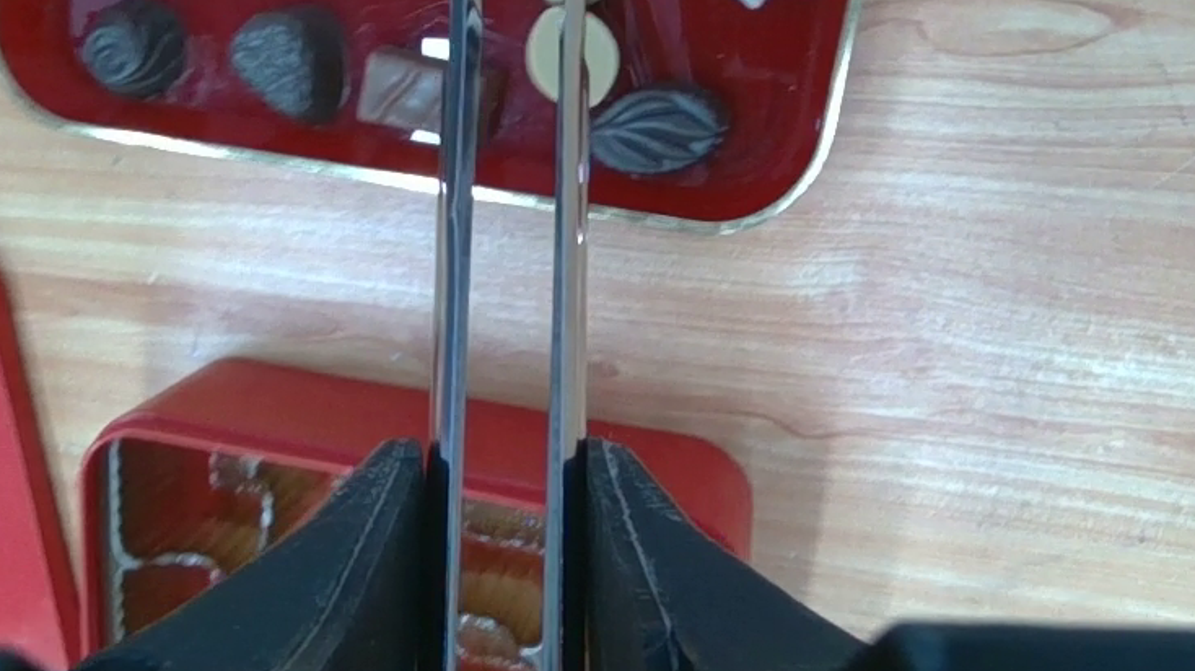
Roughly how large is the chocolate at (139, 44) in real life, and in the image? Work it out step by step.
True span ≈ 2.9 cm
Opposite edges: (100, 84), (171, 12)
Apparent span = √((171 - 100)² + (84 - 12)²) = 101 px
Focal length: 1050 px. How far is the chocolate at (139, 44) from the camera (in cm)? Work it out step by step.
Depth = focal length · true span / apparent span = 1050 · 2.9 / 101 = 30.1 cm
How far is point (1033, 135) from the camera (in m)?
0.262
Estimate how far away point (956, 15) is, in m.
0.259
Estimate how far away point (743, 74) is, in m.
0.273
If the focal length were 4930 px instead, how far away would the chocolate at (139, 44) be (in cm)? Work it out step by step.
Depth = focal length · true span / apparent span = 4930 · 2.9 / 101 = 141.6 cm
